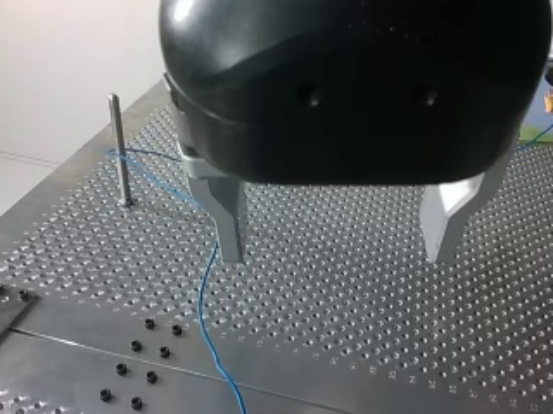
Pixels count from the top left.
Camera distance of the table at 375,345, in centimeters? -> 55.4 centimeters
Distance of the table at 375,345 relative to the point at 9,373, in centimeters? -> 36.0 centimeters
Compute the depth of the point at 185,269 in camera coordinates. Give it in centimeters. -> 63.0 centimeters
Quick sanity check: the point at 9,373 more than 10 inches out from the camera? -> yes
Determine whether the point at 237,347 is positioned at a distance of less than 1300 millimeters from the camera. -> yes
